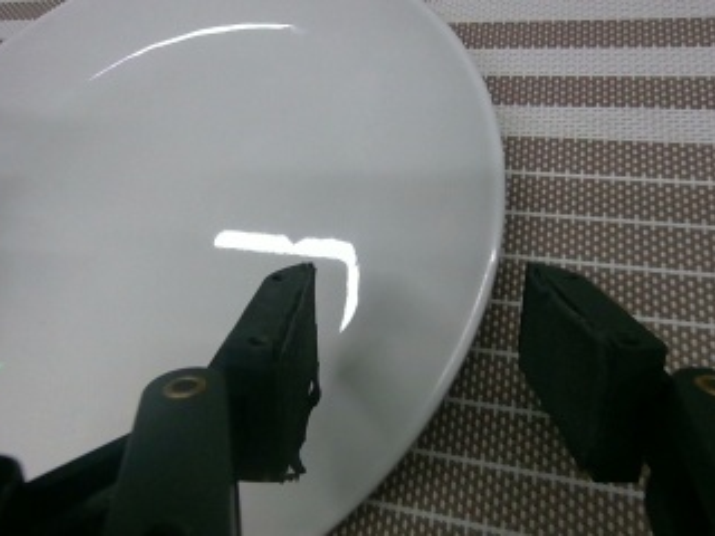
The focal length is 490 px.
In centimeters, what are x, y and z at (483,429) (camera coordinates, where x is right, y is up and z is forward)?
(2.9, -3.7, 11.1)

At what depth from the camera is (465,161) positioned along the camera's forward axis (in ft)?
0.404

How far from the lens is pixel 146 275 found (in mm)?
137

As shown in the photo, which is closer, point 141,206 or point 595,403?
point 595,403

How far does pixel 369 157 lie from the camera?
0.460 feet

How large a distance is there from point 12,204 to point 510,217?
16.0 cm

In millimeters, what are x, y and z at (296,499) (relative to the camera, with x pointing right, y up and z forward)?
(-11, -43, 91)

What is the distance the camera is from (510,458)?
0.107m

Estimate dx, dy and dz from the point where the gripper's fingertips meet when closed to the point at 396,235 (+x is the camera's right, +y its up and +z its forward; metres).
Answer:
(-0.003, 0.015, 0.017)

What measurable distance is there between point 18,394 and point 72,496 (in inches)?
3.72

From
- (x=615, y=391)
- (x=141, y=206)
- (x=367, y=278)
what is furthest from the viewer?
(x=141, y=206)

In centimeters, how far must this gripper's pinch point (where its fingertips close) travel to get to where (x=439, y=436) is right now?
3.3

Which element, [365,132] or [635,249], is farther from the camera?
[365,132]

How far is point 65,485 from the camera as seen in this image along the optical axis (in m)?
0.063

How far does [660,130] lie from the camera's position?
0.420ft

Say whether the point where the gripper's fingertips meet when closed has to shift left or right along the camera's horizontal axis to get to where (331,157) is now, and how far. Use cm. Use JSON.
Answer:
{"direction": "left", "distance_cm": 2.1}

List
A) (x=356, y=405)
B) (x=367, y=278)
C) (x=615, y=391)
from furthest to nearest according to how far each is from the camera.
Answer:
(x=367, y=278)
(x=356, y=405)
(x=615, y=391)

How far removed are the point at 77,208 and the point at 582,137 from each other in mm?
155

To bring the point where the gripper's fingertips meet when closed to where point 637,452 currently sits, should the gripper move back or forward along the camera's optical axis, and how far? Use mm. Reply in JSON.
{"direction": "back", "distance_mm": 45}

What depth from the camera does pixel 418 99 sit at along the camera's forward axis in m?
0.135

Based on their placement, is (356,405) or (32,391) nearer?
(356,405)

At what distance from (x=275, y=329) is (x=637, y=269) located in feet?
0.299

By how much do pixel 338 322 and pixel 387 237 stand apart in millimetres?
27

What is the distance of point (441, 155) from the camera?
0.421ft

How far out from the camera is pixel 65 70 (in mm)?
173

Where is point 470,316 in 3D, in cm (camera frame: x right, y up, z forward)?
(2.2, -0.9, 9.2)

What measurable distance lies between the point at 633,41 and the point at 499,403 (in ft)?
0.375
